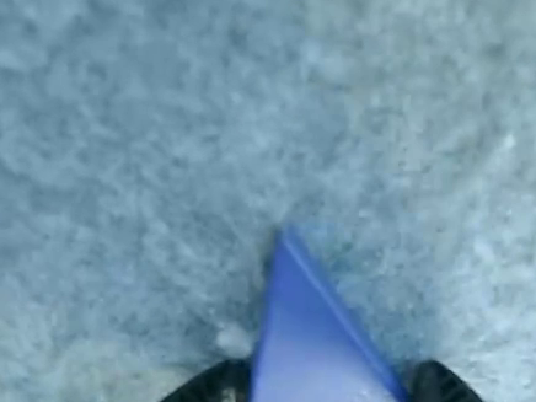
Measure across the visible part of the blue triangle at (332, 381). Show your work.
Physical size ≈ 3.1 cm
Edge pixels: (252, 367), (405, 395)
Size in pixels = √((405 − 252)² + (395 − 367)²) = 156 px
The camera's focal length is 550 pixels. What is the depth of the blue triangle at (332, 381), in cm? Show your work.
Distance from the camera = focal length × physical size ÷ size in pixels = 550 × 3.1 ÷ 156 = 10.9 cm
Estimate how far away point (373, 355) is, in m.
0.106
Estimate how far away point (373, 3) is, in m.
0.087
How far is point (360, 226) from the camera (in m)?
0.102
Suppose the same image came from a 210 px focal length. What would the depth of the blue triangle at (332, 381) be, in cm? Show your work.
Distance from the camera = focal length × physical size ÷ size in pixels = 210 × 3.1 ÷ 156 = 4.2 cm
